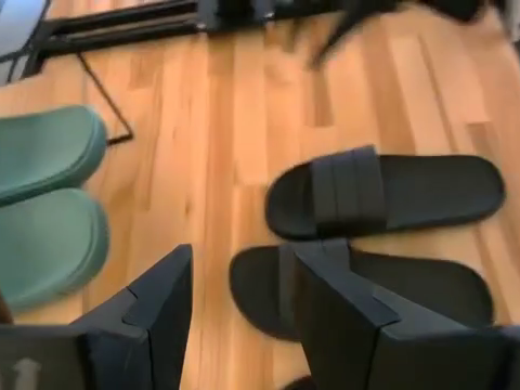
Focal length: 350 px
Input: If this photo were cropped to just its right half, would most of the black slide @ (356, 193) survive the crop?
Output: yes
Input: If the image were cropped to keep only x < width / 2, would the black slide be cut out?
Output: yes
